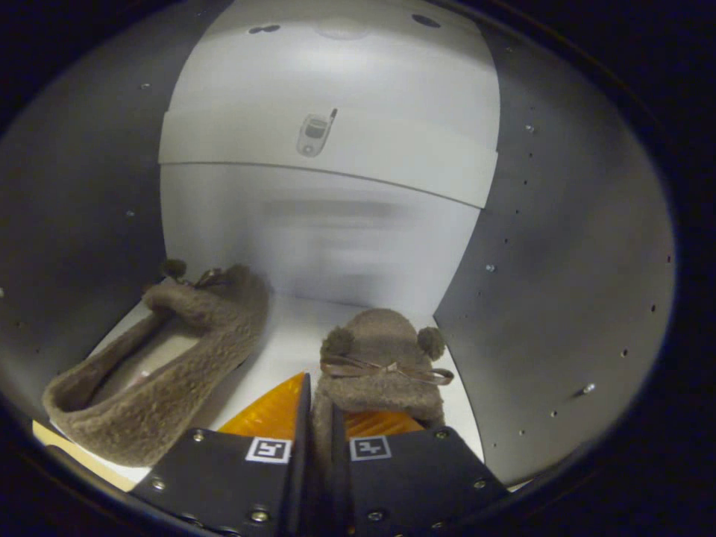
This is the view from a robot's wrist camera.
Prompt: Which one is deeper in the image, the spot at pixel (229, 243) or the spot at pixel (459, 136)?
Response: The spot at pixel (229, 243)

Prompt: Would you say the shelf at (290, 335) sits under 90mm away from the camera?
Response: No

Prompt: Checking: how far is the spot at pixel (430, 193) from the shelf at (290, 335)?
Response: 199mm

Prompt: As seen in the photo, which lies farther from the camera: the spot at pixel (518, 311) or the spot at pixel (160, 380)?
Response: The spot at pixel (518, 311)

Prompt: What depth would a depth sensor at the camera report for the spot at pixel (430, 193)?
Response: 216mm

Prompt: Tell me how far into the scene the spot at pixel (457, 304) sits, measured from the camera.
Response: 242mm

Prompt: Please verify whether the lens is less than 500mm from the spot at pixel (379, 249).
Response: Yes

